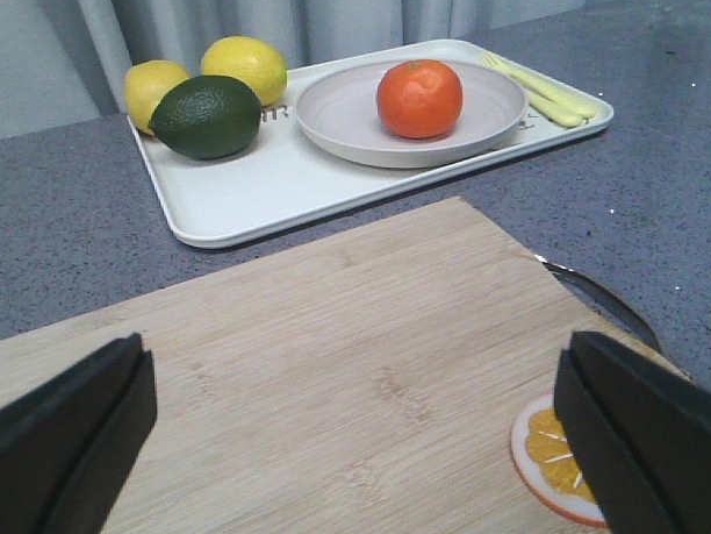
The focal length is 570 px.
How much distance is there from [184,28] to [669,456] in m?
0.61

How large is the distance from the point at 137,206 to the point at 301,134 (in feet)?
0.51

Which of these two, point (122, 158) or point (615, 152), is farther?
point (122, 158)

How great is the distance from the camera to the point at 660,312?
0.31 m

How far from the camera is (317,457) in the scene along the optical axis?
23.9 cm

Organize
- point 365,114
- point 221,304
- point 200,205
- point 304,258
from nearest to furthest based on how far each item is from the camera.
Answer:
point 221,304
point 304,258
point 200,205
point 365,114

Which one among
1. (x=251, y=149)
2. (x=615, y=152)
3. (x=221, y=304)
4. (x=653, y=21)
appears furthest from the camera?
(x=653, y=21)

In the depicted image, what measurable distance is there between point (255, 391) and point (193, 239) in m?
0.14

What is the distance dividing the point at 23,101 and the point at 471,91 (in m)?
0.41

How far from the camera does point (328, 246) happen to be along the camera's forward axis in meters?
0.35

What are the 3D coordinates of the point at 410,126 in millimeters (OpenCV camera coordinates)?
(44, -112, 448)

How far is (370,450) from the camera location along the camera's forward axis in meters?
0.24

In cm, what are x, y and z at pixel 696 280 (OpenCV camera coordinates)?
(19.2, 0.8, 32.5)

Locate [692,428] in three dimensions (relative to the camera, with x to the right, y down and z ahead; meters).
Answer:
(0.040, 0.019, 0.068)

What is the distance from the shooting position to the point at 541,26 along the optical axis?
71.9 centimetres

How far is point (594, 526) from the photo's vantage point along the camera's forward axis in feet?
0.69

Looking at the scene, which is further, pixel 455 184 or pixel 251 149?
pixel 251 149

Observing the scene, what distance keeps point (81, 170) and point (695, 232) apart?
1.504 feet

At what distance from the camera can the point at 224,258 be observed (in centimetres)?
36.9

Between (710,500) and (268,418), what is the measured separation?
8.15 inches

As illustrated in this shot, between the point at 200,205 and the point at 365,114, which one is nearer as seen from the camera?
the point at 200,205

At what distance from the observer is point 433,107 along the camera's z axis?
43.7 cm

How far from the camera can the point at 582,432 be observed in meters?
0.09
